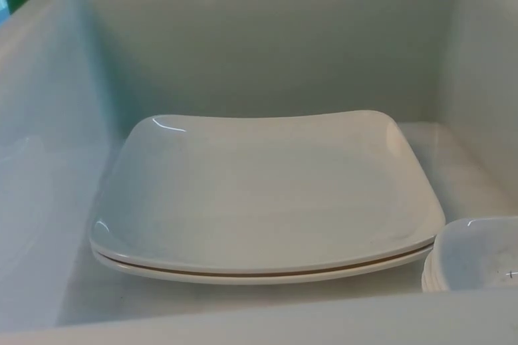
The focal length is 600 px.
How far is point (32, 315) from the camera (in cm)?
32.4
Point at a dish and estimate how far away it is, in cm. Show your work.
Position in the image: (282, 194)
Opposite edges: (99, 197), (432, 189)
Span in pixels = √((432 - 99)² + (197 - 189)²) = 333 px
Real span ≈ 24.2 cm
Distance = focal length · real span / span in pixels = 600 · 24.2 / 333 = 43.6 cm
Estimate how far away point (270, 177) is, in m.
0.483
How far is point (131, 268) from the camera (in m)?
0.363
